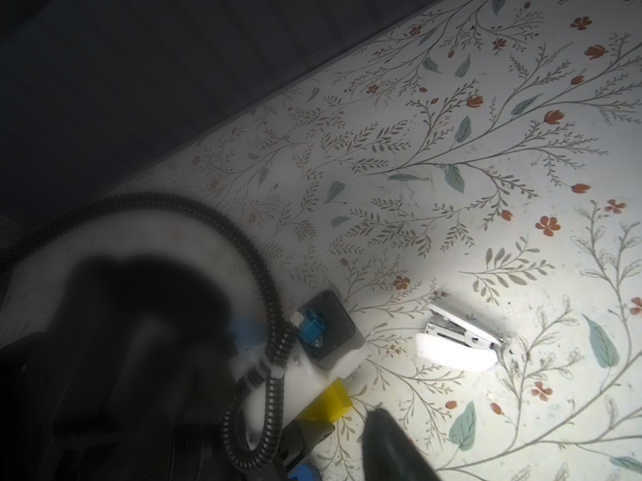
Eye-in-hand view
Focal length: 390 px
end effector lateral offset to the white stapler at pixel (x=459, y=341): right by 0.154m
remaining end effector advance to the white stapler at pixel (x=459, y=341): 0.162m
